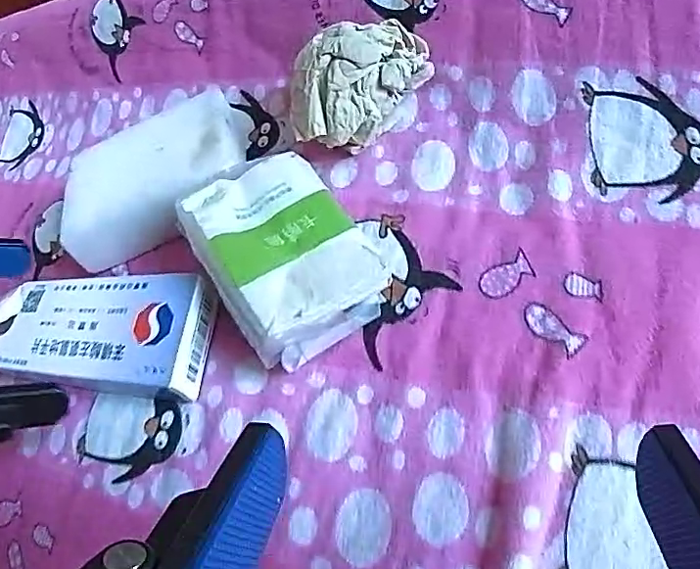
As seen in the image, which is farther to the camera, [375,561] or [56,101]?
[56,101]

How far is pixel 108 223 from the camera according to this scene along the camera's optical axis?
0.826 feet

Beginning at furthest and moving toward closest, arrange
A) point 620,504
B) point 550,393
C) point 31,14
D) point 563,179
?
point 31,14
point 563,179
point 550,393
point 620,504

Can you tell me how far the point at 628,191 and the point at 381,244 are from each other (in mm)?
96

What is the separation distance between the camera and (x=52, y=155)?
13.82 inches

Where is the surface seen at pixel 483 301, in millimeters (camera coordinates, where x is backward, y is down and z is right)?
(-205, 6, 46)

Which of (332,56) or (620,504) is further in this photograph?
(332,56)

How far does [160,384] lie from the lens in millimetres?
208

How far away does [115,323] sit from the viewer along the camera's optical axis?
228 millimetres

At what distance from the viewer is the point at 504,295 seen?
204 mm

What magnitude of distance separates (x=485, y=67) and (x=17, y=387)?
0.224 m

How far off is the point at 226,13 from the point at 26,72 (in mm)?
192

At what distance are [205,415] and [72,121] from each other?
242 millimetres

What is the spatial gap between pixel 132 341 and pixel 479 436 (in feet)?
0.433

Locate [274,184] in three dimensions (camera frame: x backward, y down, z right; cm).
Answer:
(-23.5, -3.9, -3.0)

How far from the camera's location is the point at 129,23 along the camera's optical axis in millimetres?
331

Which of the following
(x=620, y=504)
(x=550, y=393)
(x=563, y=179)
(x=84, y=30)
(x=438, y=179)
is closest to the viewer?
(x=620, y=504)

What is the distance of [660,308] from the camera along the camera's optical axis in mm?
182

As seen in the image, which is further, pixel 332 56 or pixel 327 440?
pixel 332 56

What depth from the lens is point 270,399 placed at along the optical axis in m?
0.210

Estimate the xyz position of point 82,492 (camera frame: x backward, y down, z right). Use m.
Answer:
(-0.214, 0.081, -0.109)

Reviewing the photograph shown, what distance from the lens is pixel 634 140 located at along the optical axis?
0.210 metres

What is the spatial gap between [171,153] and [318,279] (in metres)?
0.101
